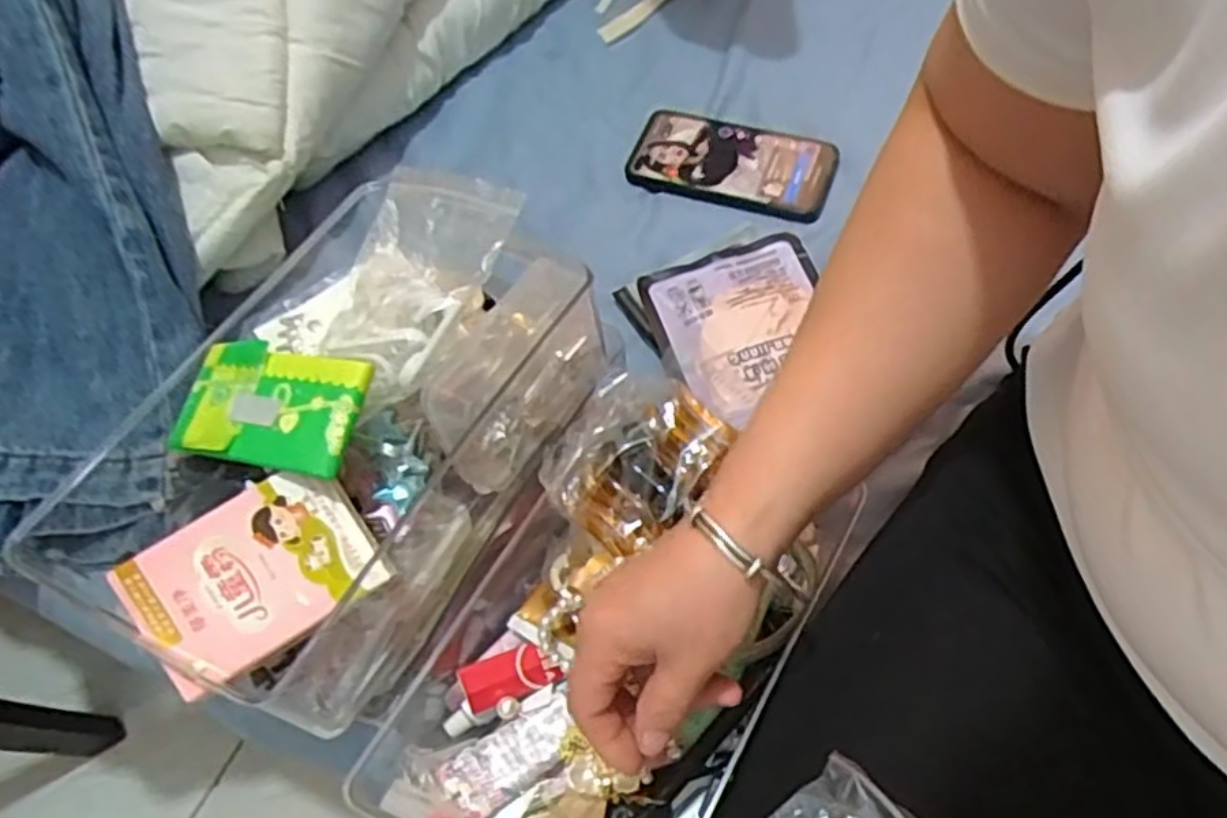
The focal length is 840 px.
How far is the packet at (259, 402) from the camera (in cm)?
36.9
